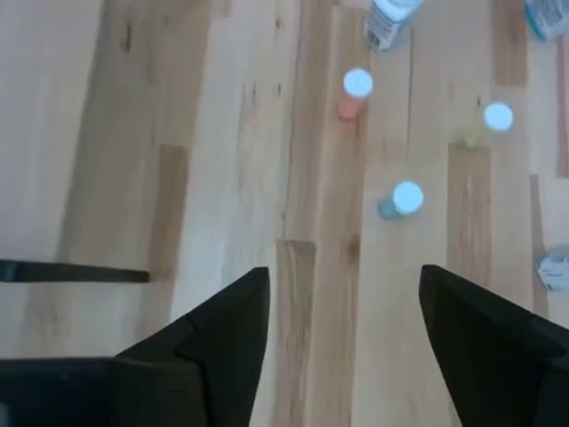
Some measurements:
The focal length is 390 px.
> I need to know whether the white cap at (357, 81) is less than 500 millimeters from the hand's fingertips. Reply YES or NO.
YES
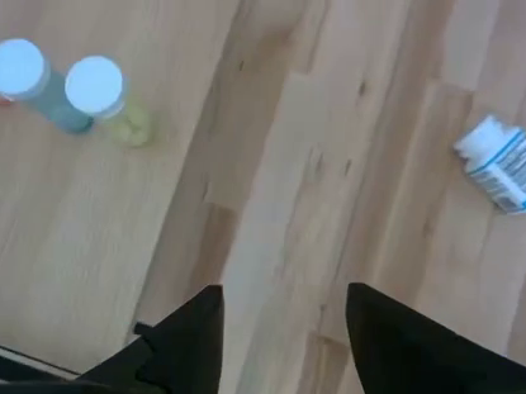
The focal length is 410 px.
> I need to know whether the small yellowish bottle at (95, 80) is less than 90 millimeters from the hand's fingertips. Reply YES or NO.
NO
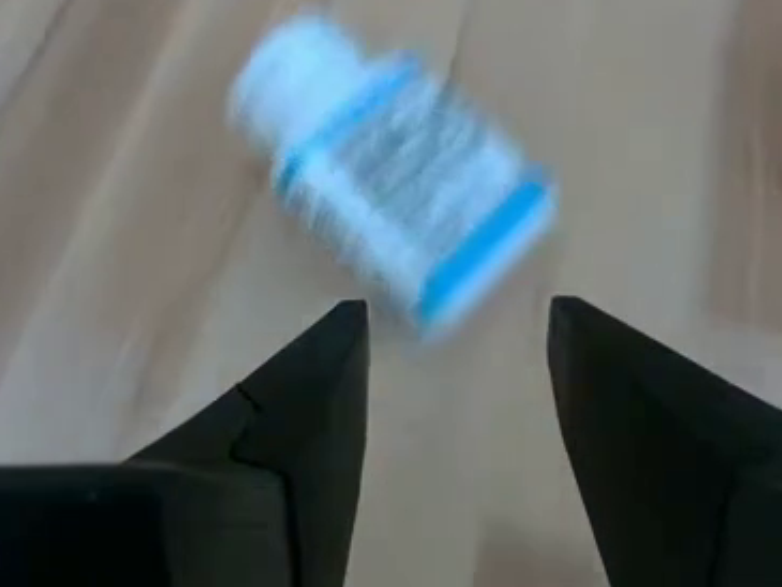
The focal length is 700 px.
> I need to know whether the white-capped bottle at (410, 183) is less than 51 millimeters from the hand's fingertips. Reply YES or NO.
NO
